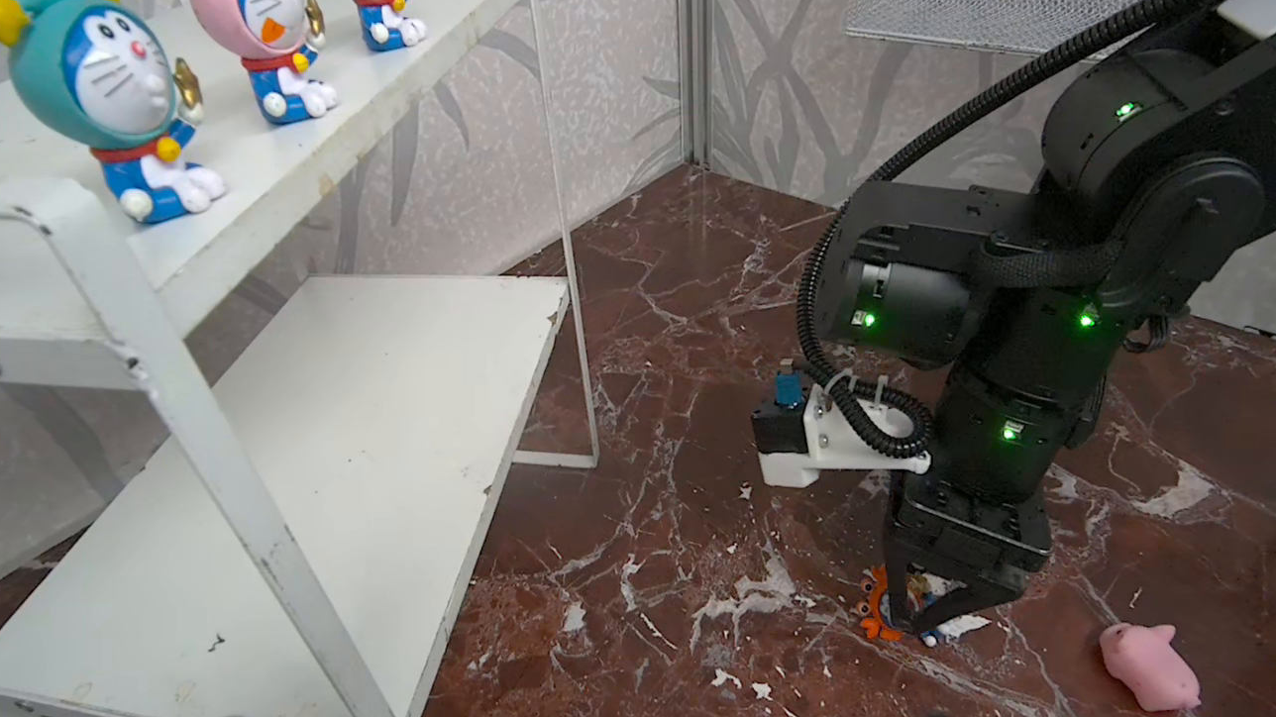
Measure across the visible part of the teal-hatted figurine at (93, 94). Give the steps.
True size ~ 2.7 cm
Edges: (50, 127), (160, 44)
Apparent size = sqrt((160 - 50)**2 + (127 - 44)**2) = 138 px
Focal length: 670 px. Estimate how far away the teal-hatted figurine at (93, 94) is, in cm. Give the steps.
Depth = focal length * true size / apparent size = 670 * 2.7 / 138 = 13.1 cm
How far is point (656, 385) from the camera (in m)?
0.604
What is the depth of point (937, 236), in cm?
27.8
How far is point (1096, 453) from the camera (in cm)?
49.1
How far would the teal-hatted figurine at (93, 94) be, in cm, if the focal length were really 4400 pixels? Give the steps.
Depth = focal length * true size / apparent size = 4400 * 2.7 / 138 = 86.1 cm
